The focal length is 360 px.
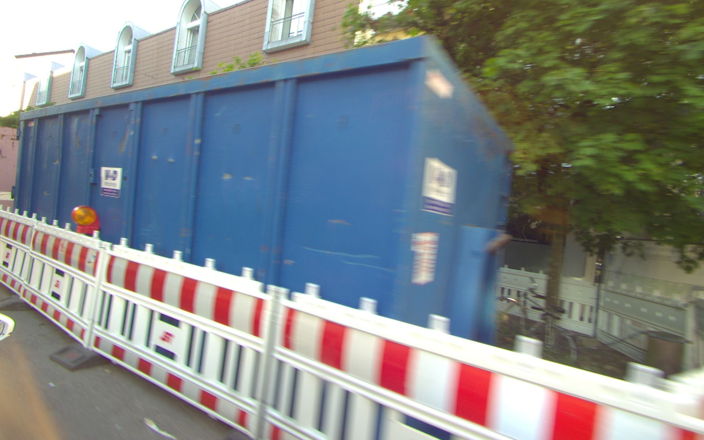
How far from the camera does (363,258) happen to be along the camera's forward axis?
2.11 metres

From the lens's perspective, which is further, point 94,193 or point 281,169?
point 94,193

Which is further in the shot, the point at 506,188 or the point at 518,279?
the point at 518,279

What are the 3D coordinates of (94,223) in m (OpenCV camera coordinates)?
(-2.87, -0.07, 4.01)

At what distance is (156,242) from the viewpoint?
10.8 feet

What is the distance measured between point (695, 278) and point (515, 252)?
5.65 meters

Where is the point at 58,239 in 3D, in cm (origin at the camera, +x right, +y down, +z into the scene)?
(-341, 11, 418)

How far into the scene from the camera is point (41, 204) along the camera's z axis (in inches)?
199

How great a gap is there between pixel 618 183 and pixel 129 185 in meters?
4.80

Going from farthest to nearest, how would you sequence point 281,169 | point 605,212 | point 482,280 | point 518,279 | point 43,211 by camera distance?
1. point 518,279
2. point 43,211
3. point 605,212
4. point 482,280
5. point 281,169

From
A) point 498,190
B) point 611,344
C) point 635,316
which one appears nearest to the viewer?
point 498,190

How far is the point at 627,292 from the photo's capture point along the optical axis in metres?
5.70

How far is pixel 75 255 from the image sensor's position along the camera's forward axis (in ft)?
12.4

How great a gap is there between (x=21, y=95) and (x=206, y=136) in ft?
151

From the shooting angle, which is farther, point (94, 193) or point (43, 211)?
point (43, 211)

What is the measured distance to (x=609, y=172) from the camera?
3600mm

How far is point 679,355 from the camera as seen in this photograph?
416 cm

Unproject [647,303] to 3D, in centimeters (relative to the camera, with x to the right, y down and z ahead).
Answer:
(425, 102, 523)

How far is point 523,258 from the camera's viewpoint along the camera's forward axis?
10.5 m

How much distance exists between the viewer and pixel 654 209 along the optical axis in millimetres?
4787

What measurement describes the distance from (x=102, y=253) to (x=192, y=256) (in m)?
1.18

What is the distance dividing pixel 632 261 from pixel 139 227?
24.0ft

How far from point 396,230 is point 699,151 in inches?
167
